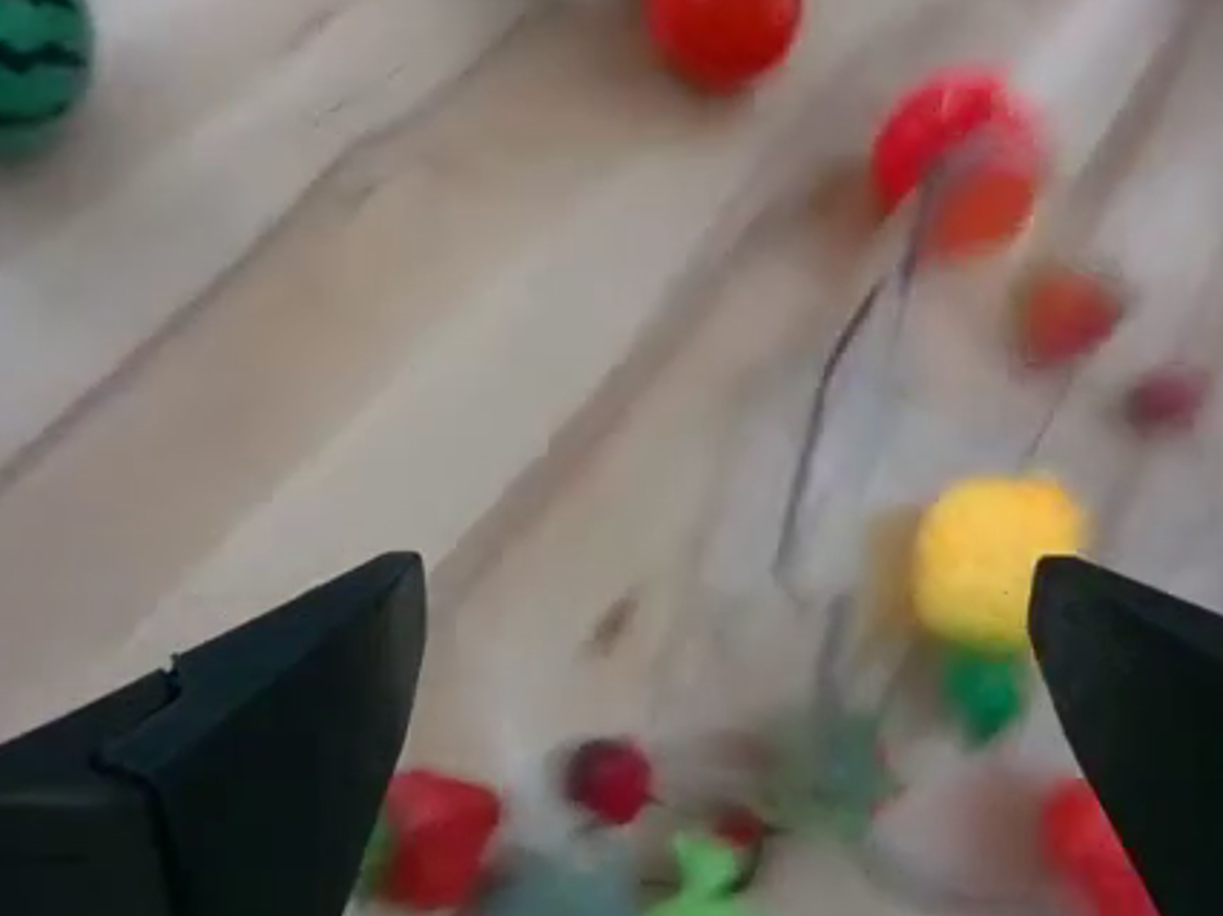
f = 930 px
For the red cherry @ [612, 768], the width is 2 cm.
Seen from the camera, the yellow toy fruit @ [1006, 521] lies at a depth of 27 cm.
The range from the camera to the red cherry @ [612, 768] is 24 cm.
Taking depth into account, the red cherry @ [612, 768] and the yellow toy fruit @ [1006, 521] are 13 cm apart.
